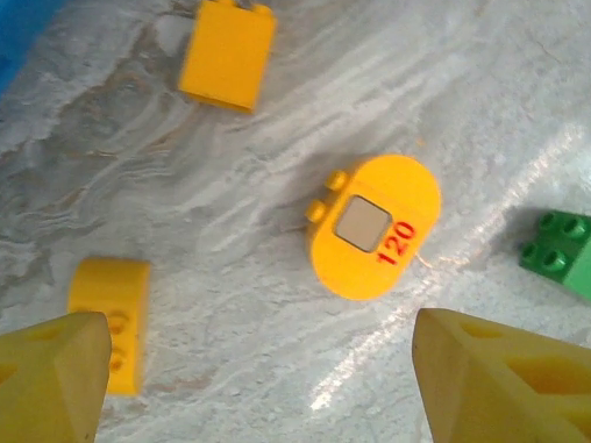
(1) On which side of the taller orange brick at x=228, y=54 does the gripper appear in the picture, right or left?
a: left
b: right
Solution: b
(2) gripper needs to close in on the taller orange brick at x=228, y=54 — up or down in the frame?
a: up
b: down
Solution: a
